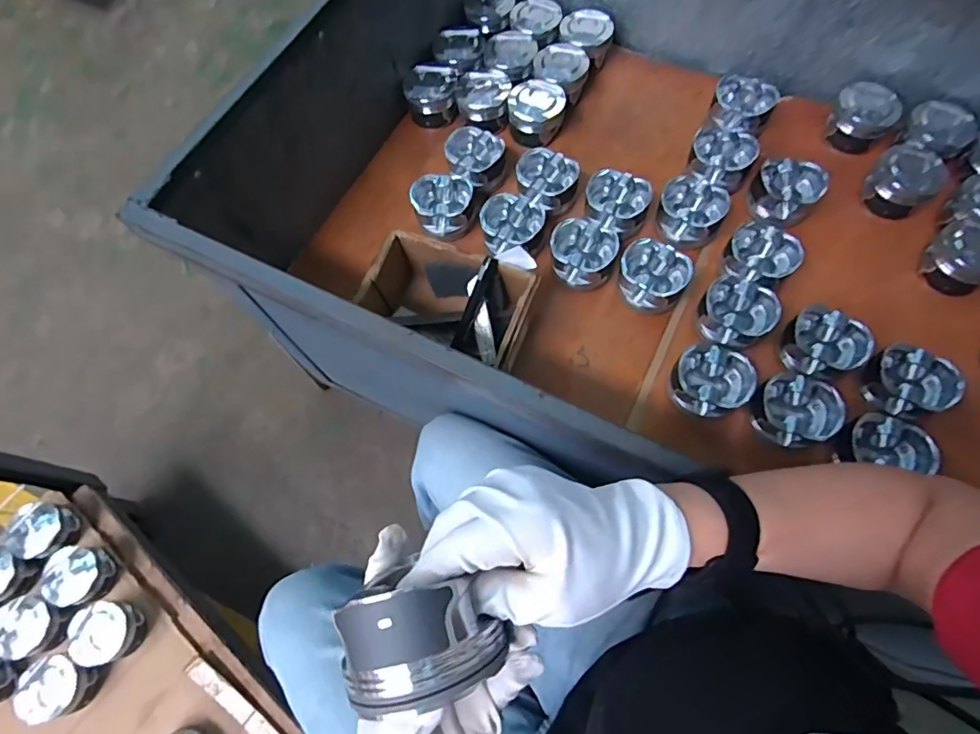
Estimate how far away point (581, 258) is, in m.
0.652
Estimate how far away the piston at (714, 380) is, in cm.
59.8
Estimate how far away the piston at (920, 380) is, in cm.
59.1
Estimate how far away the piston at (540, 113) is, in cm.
76.9
